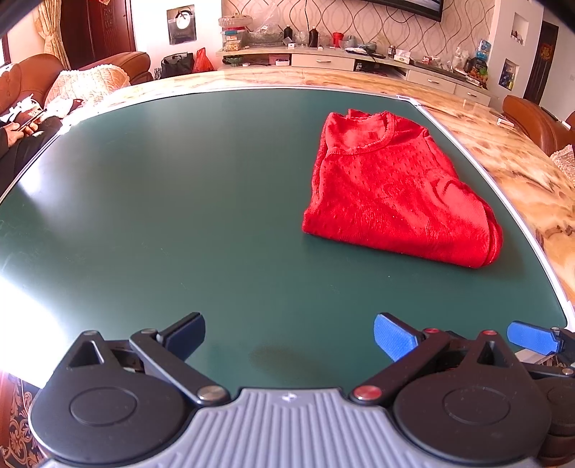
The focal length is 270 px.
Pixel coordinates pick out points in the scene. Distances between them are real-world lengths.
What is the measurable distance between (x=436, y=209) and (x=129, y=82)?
1.64m

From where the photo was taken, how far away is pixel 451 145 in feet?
1.26

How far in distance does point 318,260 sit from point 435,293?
0.10 meters

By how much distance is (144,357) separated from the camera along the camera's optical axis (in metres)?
0.07

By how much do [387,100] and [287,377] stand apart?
0.58 meters

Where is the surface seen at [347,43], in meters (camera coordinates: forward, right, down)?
(1.652, 0.444, -1.661)

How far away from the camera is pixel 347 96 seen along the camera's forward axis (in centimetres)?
48.7

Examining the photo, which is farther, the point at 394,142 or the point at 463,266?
the point at 394,142

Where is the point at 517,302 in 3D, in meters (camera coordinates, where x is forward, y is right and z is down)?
(0.189, 0.221, 0.052)

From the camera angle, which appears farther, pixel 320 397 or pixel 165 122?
pixel 165 122

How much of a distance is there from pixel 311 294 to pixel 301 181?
135 mm

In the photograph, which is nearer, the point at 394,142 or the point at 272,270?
the point at 272,270

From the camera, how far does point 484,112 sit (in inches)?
26.23

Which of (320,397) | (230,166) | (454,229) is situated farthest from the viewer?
(230,166)

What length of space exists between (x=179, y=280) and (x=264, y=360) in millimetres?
91

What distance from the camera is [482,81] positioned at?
1.66 m

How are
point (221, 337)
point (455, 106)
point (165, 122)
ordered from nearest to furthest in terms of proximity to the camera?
point (221, 337) → point (165, 122) → point (455, 106)

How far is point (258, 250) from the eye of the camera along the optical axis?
0.22 meters

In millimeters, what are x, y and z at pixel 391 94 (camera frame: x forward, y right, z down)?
(580, 259, -405)

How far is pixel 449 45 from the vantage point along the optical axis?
1.59 m

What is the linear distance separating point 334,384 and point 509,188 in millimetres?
443

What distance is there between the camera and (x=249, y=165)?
0.30m

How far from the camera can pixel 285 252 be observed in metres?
0.22
